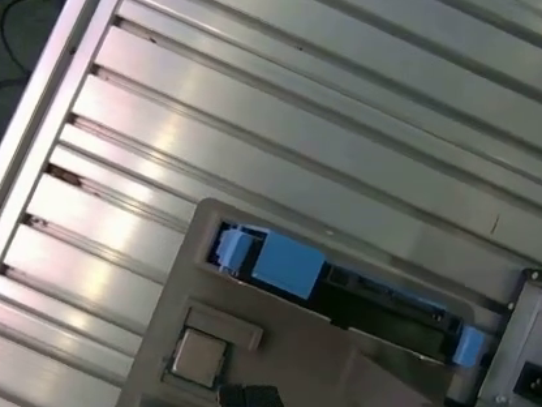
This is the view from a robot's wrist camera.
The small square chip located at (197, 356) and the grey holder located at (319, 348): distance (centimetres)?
About 8.8 centimetres

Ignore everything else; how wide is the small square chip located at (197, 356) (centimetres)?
About 3.2 centimetres

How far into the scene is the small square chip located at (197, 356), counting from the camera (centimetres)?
About 35.7 centimetres

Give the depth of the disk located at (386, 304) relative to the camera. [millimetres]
About 224 millimetres

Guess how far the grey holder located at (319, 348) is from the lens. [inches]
About 14.5 inches

